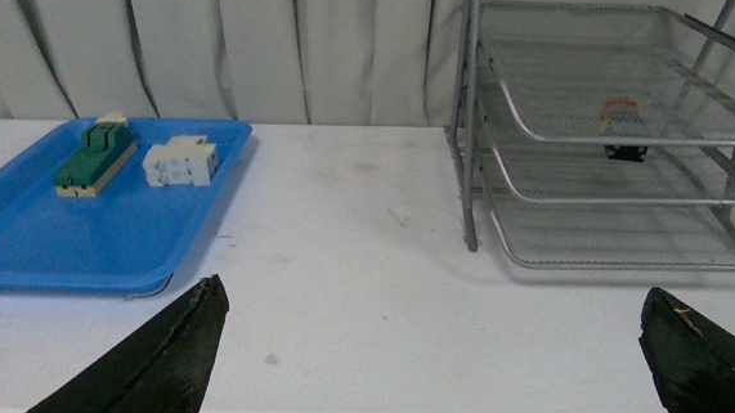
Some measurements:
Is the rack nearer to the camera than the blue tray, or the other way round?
blue tray

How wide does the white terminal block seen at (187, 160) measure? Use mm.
84

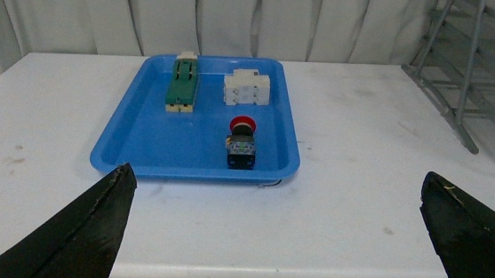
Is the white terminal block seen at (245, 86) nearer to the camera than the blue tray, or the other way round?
blue tray

